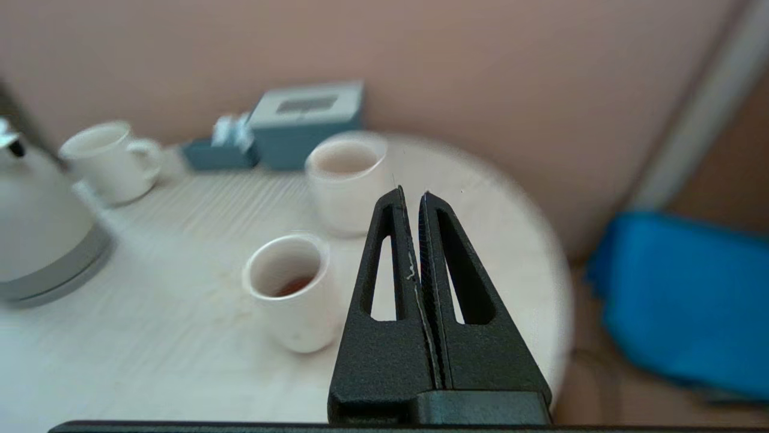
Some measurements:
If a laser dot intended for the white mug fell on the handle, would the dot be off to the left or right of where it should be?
left
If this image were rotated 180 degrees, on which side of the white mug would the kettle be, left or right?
right
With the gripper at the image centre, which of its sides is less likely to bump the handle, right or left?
right
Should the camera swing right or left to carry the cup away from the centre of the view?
right
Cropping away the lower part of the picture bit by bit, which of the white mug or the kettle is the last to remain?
the white mug
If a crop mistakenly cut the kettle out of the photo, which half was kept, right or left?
right
